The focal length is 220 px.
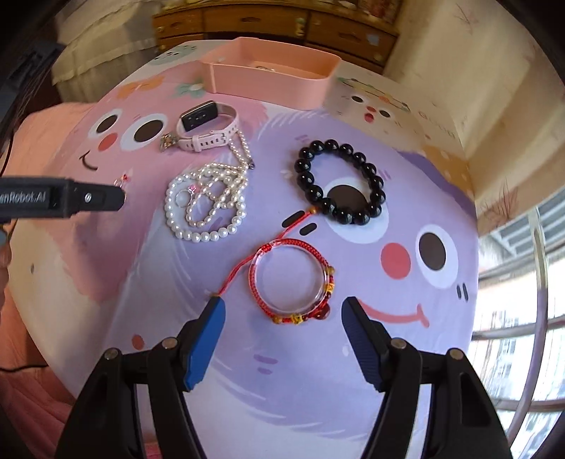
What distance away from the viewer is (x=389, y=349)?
0.230 ft

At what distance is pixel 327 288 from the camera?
153mm

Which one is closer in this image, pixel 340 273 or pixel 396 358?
pixel 396 358

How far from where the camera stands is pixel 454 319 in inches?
6.15

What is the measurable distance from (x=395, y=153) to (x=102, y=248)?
331mm

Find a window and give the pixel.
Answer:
(522, 317)

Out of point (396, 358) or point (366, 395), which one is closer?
point (396, 358)

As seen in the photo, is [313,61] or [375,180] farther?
[313,61]

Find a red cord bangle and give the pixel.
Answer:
[291, 280]

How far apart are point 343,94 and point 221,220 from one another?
0.833 ft

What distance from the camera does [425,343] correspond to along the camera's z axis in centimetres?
14.7

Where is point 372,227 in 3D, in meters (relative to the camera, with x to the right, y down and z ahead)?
(0.079, -0.014, 0.180)

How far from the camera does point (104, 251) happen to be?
0.149 m

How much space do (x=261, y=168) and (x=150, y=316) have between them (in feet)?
0.523

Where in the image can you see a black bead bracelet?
(340, 182)

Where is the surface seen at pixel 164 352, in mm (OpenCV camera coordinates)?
(-45, 42, 66)

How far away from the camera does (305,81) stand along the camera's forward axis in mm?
185

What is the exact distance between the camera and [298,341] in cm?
14.3

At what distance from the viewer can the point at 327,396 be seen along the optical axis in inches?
5.13
